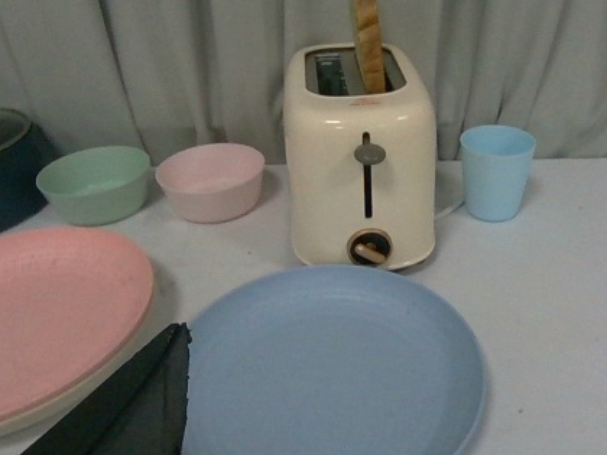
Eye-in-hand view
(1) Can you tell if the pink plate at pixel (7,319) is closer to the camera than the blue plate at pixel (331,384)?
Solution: No.
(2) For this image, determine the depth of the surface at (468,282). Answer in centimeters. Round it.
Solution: 51
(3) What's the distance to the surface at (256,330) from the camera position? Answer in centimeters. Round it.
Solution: 47
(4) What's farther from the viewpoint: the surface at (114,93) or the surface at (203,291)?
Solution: surface at (114,93)
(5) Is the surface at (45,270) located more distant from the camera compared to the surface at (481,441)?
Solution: Yes.
